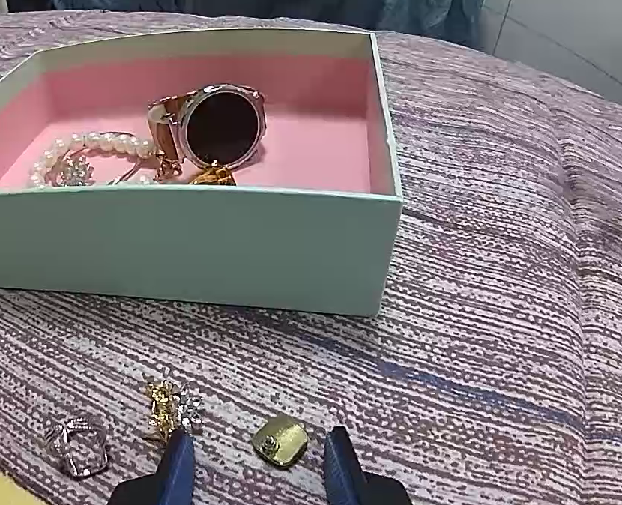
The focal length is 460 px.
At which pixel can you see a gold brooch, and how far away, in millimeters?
[168,407], 123 millimeters

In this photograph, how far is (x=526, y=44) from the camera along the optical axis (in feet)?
3.596

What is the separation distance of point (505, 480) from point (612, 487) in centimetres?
4.0

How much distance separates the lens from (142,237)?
132 millimetres

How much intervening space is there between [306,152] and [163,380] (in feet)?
0.439

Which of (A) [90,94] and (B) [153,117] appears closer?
(B) [153,117]

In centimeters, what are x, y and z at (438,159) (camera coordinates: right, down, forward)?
(6.5, -4.9, 22.6)

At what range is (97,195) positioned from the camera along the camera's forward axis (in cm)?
12.1

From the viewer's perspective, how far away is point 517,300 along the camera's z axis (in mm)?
159

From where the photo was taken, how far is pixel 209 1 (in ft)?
2.571

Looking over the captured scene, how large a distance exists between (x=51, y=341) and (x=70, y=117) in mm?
174

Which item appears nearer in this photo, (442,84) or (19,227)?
(19,227)

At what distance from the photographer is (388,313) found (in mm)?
155

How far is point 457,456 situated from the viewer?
0.118 metres

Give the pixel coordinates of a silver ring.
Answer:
[78,449]

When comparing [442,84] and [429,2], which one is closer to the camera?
[442,84]

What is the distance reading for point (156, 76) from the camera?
0.241 m

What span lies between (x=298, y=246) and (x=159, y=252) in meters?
0.043

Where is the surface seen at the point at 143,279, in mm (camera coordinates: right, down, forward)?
(-55, 8, 146)
